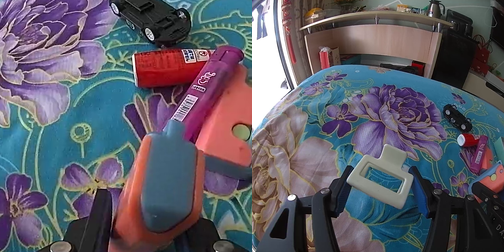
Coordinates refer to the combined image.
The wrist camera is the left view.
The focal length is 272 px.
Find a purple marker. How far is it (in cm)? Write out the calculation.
Position in the image: (205, 93)
Opposite edges: (192, 82), (218, 98)
Apparent size = √((218 - 192)² + (98 - 82)²) = 31 px
Actual size ≈ 1.8 cm
Distance from the camera = focal length × actual size / apparent size = 272 × 1.8 / 31 = 15.8 cm
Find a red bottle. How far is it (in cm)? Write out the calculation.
Position in the image: (165, 67)
Opposite edges: (172, 48), (175, 85)
Apparent size = √((175 - 172)² + (85 - 48)²) = 37 px
Actual size ≈ 2.5 cm
Distance from the camera = focal length × actual size / apparent size = 272 × 2.5 / 37 = 18.4 cm
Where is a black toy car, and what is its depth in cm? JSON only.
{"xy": [152, 16], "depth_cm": 18.8}
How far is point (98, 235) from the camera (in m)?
0.09
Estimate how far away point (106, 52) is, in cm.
20.2
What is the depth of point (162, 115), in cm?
17.0
